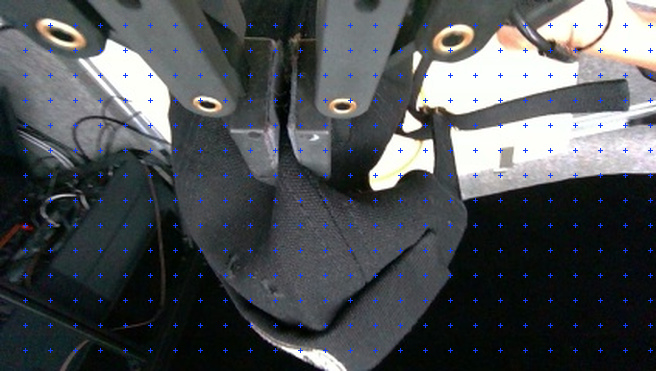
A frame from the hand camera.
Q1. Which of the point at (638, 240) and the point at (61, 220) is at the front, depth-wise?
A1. point at (638, 240)

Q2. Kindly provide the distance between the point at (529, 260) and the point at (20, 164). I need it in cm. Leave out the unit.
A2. 198

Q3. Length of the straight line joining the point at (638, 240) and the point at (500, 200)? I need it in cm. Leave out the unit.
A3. 40

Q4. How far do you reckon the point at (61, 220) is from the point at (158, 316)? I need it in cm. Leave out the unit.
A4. 63

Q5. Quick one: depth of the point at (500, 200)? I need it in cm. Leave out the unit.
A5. 126

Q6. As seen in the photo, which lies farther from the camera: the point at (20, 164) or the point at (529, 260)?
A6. point at (20, 164)

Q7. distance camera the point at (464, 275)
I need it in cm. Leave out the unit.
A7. 110

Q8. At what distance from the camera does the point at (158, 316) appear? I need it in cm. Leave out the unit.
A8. 126

